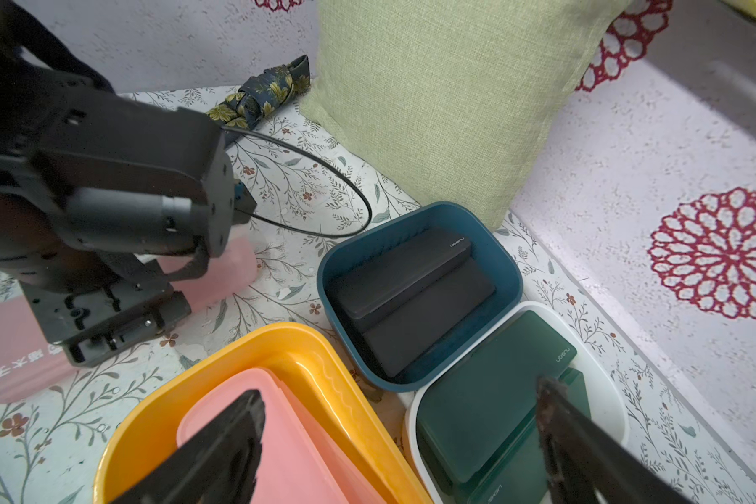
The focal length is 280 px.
Along the horizontal axis, is the end effector left of the pink case @ (292, 478)? Return a boolean.
false

If a person nudged the blue bin @ (447, 215) into line with the gripper, toward which side of the image would they nudge it?
left

In which vertical direction within the image would the gripper move away from the pink case @ (292, 478)?
up

Answer farther or closer: relative to the camera, which way must the pink case @ (292, 478) move to reach the blue bin @ (447, 215)?
farther

